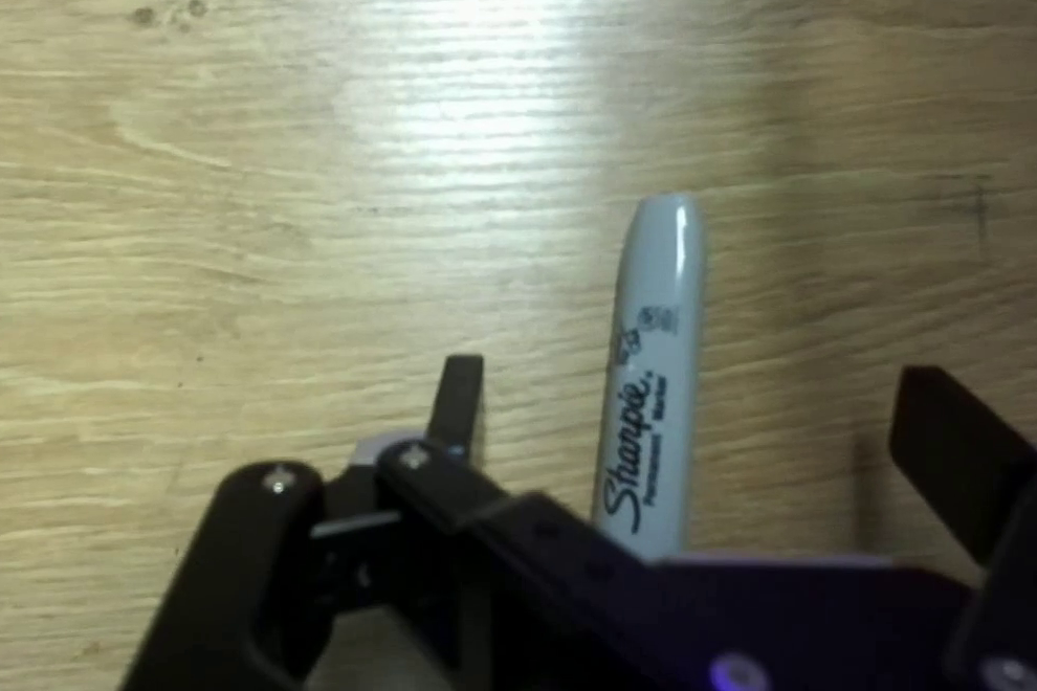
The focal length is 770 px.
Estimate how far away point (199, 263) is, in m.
0.17
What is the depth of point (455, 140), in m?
0.17
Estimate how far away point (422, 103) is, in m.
0.18
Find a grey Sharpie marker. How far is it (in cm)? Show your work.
Position in the image: (651, 378)
Endpoints: (608, 373), (696, 379)
Size in the image = sqrt((696 - 608)^2 + (379 - 373)^2) = 88 px
True size ≈ 1.9 cm
Depth = focal length * true size / size in the image = 770 * 1.9 / 88 = 16.6 cm
